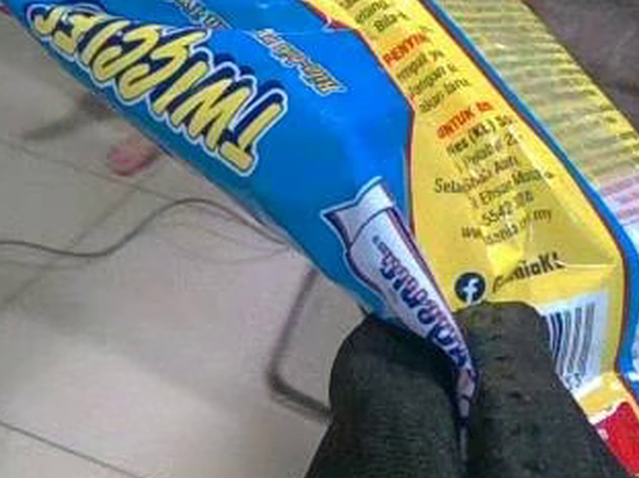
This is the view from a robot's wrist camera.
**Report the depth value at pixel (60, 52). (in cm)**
about 10.8 centimeters

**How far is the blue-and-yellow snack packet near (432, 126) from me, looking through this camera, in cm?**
about 11.2 centimeters

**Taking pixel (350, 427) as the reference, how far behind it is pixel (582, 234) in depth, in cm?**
about 4.4 centimeters

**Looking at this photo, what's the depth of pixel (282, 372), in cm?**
about 111.7 centimeters

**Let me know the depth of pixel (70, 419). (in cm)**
about 102.3 centimeters

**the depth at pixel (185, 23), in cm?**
about 10.5 centimeters

